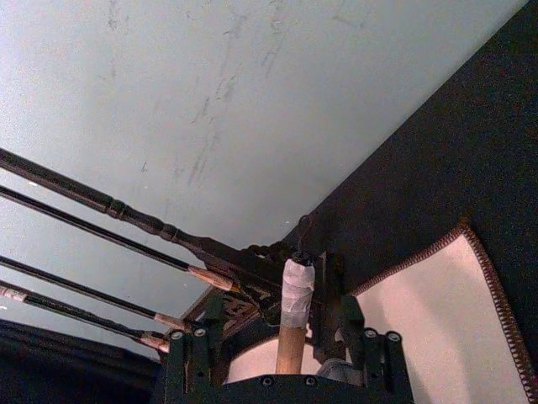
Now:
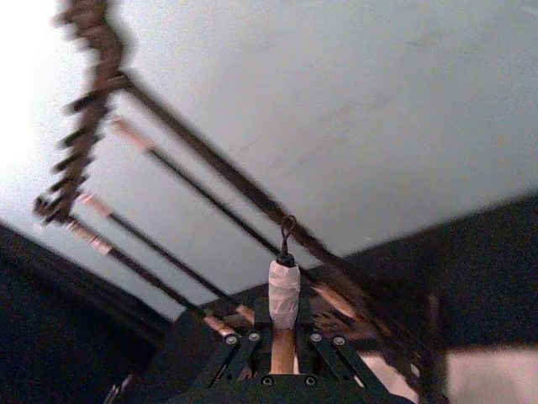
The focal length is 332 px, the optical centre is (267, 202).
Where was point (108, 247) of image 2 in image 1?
[21, 297]
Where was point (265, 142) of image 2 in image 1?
[156, 158]
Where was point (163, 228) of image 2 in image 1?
[111, 269]
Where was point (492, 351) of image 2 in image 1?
[369, 286]
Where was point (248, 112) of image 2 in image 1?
[129, 134]
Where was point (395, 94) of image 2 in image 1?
[239, 82]
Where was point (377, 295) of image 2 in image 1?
[247, 263]
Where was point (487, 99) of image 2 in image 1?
[313, 65]
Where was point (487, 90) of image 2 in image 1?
[308, 57]
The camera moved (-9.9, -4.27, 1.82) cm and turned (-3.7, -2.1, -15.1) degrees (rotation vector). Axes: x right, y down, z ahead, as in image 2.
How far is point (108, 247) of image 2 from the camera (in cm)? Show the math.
In image 1: (21, 297)
Lens distortion: small
Without the rotation = (21, 297) rotated by (3.7, 2.1, 15.1) degrees = (29, 209)
Shift in x = 29 - 108 = -79 px
Pixels from centre = 29 - 267 = -238 px
Depth = (focal length * move right - pixels from centre * move ahead) / shift = (332 * (-9.9) - (-238) * 1.82) / (-79) = (-3286.8 - (-433.16)) / (-79) = -2853.64 / (-79) = 36.1 cm
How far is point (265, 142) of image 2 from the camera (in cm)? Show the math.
In image 1: (156, 158)
Lens distortion: small
Without the rotation = (156, 158) rotated by (3.7, 2.1, 15.1) degrees = (186, 111)
Shift in x = 186 - 265 = -79 px
Pixels from centre = 186 - 267 = -81 px
Depth = (focal length * move right - pixels from centre * move ahead) / shift = (332 * (-9.9) - (-81) * 1.82) / (-79) = (-3286.8 - (-147.42)) / (-79) = -3139.38 / (-79) = 39.7 cm
